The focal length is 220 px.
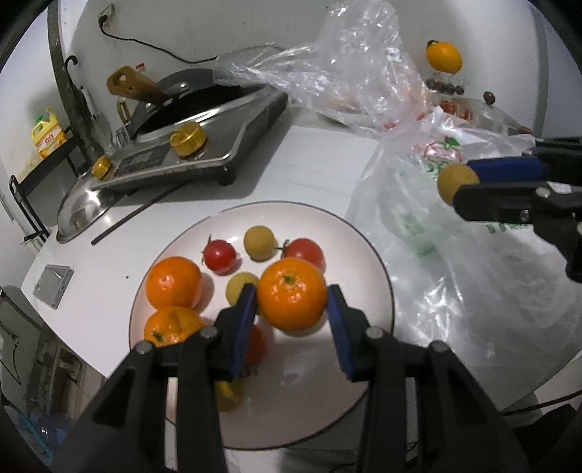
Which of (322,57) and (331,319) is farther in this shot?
(322,57)

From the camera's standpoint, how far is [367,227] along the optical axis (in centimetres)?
17.9

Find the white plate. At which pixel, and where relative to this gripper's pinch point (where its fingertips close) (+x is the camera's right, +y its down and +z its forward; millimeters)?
(309, 411), offset (10, 55, -43)

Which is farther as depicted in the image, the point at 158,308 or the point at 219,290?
the point at 219,290

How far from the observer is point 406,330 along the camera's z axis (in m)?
0.119

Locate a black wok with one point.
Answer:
[182,110]

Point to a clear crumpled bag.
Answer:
(349, 73)

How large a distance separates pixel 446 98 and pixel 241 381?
64.0cm

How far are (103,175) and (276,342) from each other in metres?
0.374

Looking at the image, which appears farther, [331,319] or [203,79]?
[203,79]

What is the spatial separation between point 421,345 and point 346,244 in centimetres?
8.7

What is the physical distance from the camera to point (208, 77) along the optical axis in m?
0.352

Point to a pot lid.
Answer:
(81, 210)

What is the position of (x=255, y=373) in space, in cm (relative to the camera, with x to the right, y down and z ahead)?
(-2.0, 8.3, 11.4)

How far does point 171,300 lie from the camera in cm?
12.6

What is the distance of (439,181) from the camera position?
9.8 cm

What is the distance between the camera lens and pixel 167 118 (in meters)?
0.303

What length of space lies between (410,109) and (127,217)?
481 mm

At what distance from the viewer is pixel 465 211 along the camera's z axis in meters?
0.083

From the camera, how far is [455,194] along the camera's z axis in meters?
0.085

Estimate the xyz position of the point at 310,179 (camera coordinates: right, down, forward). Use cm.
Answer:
(2.4, -6.6, 26.1)
